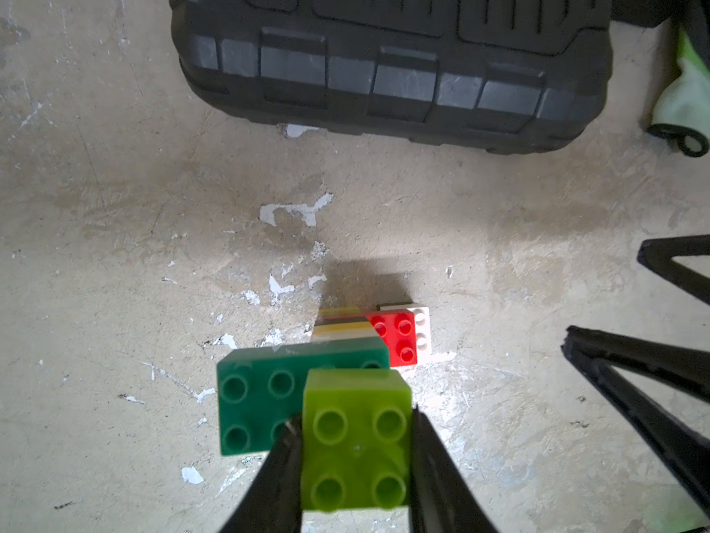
3D dist pixel <646, 194> to pixel <648, 208>: 1.3cm.
camera-to-pixel <426, 36> distance: 17.2cm.
depth reading for pixel <648, 208>: 27.0cm.
lens-to-pixel <442, 304> distance: 25.4cm.
pixel <426, 36> / pixel <442, 304> distance: 17.9cm.
